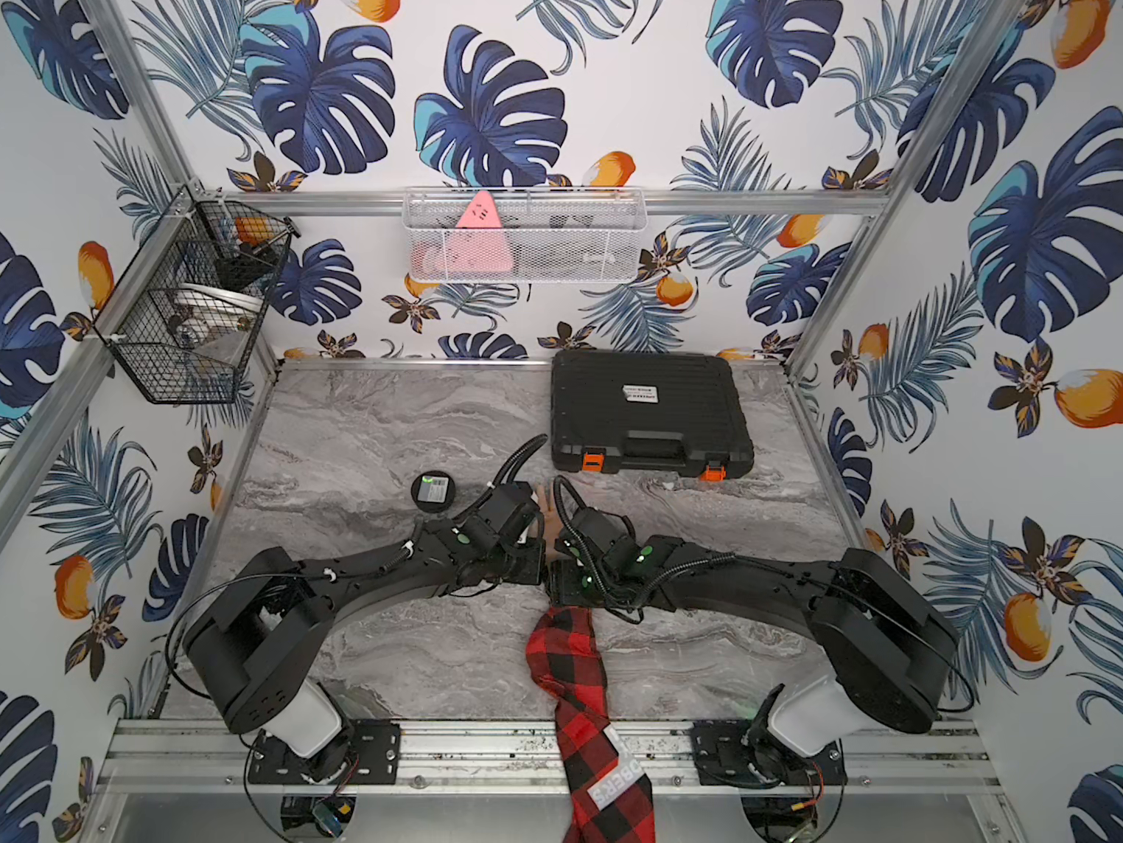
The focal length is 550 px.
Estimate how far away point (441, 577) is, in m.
0.602
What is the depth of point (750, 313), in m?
1.182
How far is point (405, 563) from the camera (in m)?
0.564
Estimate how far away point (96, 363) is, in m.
0.697
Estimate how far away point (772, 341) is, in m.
1.252
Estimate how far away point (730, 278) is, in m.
1.103
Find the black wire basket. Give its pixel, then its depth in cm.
(180, 325), 85.2 cm
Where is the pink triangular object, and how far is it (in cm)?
(478, 245), 88.9 cm
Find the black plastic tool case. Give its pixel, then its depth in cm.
(667, 413), 106.5 cm
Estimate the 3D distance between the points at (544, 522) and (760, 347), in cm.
82.9
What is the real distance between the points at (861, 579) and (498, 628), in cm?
53.8
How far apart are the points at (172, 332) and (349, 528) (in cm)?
42.6
